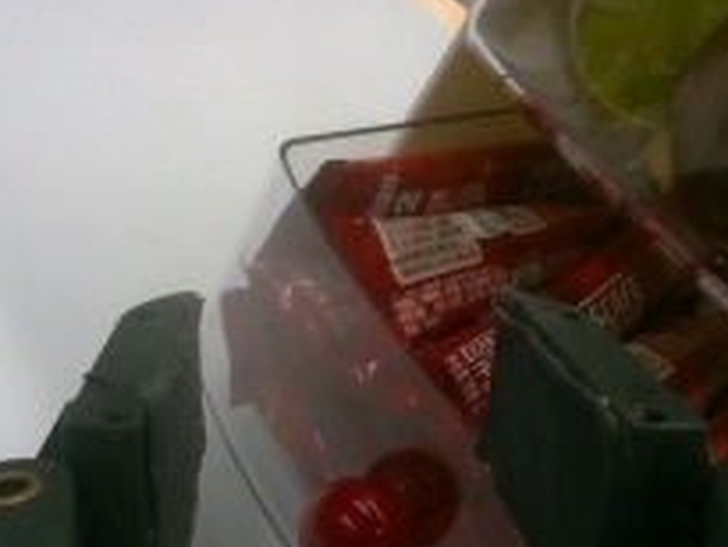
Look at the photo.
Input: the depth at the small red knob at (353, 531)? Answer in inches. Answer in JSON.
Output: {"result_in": 4.3}
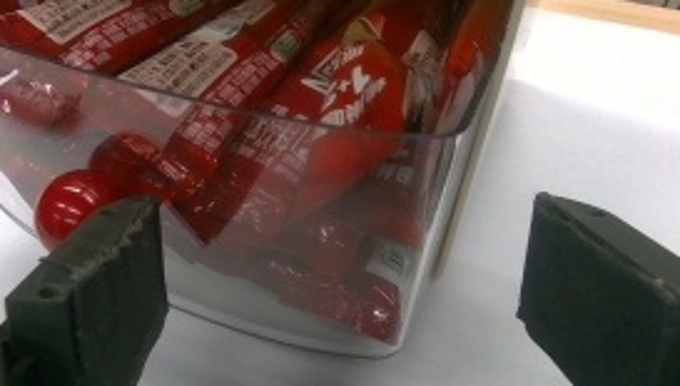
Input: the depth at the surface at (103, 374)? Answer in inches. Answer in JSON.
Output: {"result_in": 2.7}
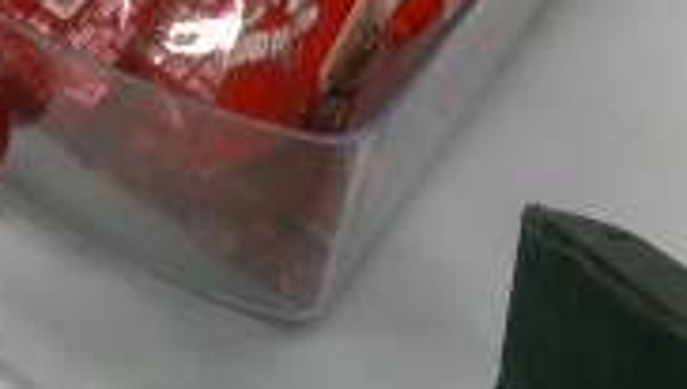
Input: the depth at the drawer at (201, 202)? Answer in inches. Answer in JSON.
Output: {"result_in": 4.7}
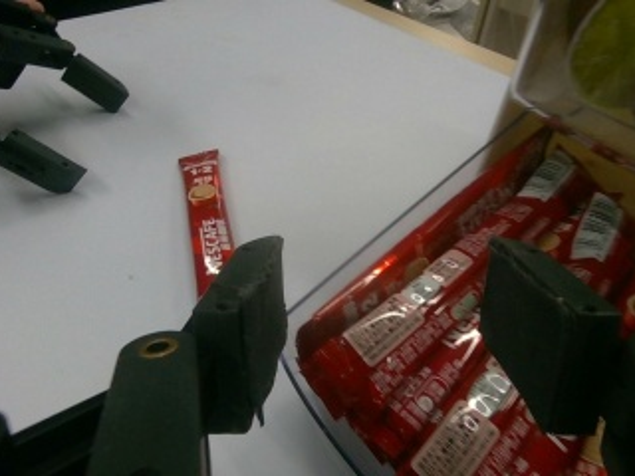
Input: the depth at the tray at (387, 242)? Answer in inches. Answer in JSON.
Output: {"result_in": 6.1}
